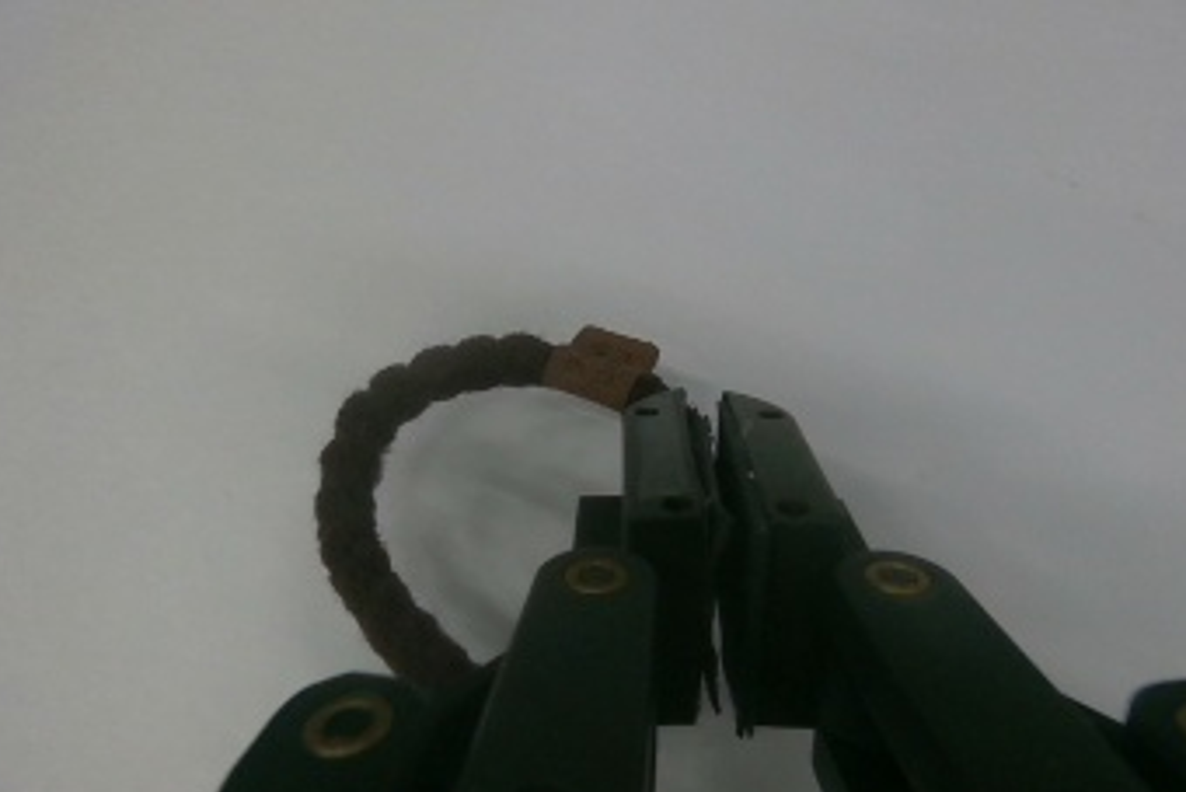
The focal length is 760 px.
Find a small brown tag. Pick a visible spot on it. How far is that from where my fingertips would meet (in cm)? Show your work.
Where the fingertips would meet: pixel (686, 476), depth ~ 11.2 cm
Small brown tag: pixel (605, 361), depth ~ 10.0 cm
Ahead = object depth - fingertip depth = 10.0 - 11.2 = -1.2 cm
Right of the fingertips ~ -1.2 cm
Down from the fingertips ~ -1.6 cm
Total distance = sqrt(ahead**2 + right**2 + down**2) = sqrt((-1.2)**2 + (-1.2)**2 + (-1.6)**2) = 2.3 cm
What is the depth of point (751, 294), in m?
0.16
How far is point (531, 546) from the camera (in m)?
0.14
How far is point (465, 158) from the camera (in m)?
0.17
